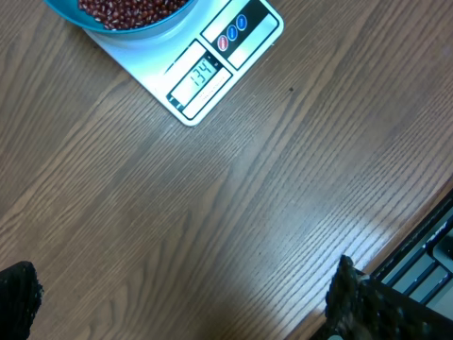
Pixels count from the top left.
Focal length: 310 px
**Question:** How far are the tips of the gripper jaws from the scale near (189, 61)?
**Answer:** It's 10.9 inches.

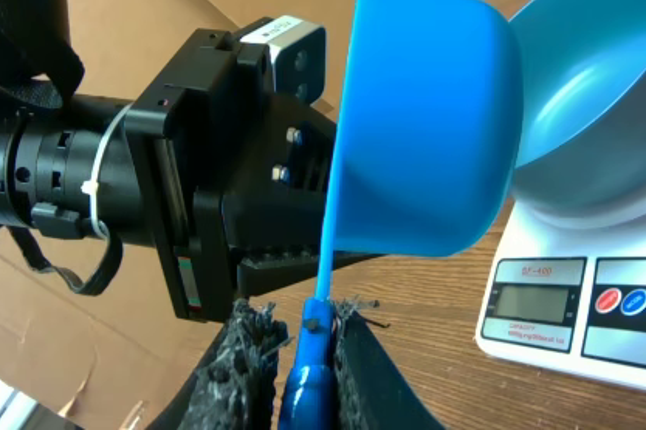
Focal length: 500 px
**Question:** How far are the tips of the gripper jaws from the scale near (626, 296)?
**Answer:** It's 9.3 inches.

